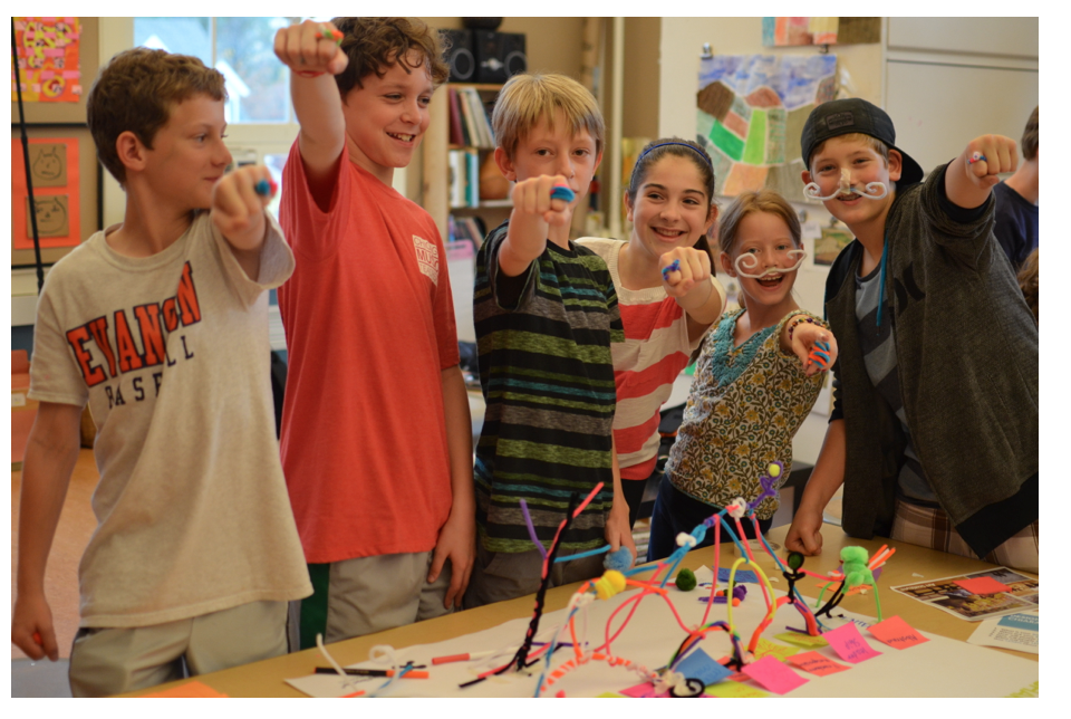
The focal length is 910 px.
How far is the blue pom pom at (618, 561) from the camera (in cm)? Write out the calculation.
Edge pixels: (603, 560), (633, 560)
Actual span ~ 4.2 cm
Apparent span = 633 - 603 = 30 px
Distance from the camera = focal length * actual span / apparent span = 910 * 4.2 / 30 = 127.4 cm
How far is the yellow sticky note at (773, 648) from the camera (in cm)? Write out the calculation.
Edge pixels: (758, 642), (798, 653)
Actual span ~ 5.4 cm
Apparent span = sqrt((798 - 758)**2 + (653 - 642)**2) = 41 px
Distance from the camera = focal length * actual span / apparent span = 910 * 5.4 / 41 = 119.9 cm
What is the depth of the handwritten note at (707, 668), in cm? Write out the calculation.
Edge pixels: (674, 667), (732, 672)
Actual span ~ 7.1 cm
Apparent span = sqrt((732 - 674)**2 + (672 - 667)**2) = 58 px
Distance from the camera = focal length * actual span / apparent span = 910 * 7.1 / 58 = 111.4 cm
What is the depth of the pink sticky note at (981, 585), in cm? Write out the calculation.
Edge pixels: (957, 585), (1008, 586)
Actual span ~ 8.0 cm
Apparent span = sqrt((1008 - 957)**2 + (586 - 585)**2) = 51 px
Distance from the camera = focal length * actual span / apparent span = 910 * 8.0 / 51 = 142.7 cm
